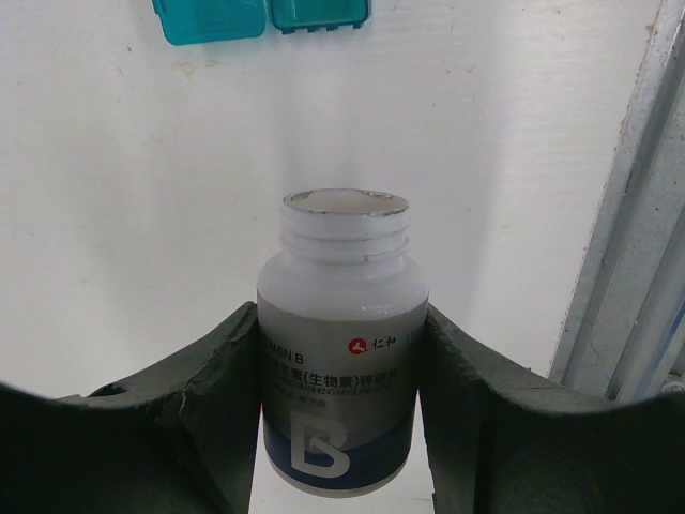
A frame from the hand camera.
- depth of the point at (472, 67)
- ~0.182 metres.
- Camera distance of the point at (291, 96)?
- ~0.198 metres.
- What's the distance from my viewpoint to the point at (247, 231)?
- ~0.240 metres.
